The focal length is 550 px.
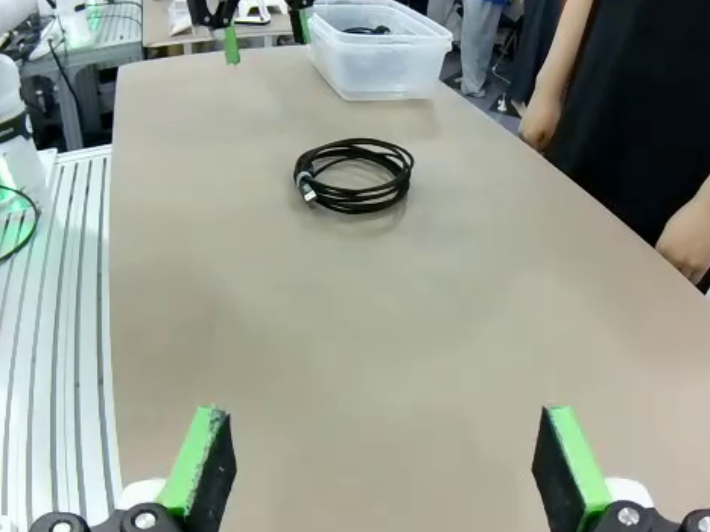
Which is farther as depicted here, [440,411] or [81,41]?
[81,41]

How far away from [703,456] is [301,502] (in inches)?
12.68

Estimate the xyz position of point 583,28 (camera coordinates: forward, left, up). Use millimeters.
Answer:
(844, -396, 419)

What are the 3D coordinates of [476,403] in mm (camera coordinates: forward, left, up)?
(411, -94, -106)

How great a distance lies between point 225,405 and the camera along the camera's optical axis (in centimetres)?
39.5

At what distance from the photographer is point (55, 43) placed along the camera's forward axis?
5.436ft

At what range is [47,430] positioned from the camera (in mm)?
518

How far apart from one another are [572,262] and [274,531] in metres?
0.417

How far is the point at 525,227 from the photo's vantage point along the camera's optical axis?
61.3cm

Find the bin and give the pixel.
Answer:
(380, 47)

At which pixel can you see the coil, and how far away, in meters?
(355, 174), 0.686 meters

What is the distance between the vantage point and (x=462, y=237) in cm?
58.7

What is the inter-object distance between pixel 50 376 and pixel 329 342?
0.370m

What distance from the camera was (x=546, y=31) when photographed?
2990mm

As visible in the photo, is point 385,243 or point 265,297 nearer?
point 265,297

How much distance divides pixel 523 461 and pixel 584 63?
0.722 meters

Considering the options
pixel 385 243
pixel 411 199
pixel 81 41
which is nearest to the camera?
pixel 385 243

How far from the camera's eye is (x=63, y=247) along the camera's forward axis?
0.779 meters

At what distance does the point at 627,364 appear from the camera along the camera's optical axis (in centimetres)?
44.9
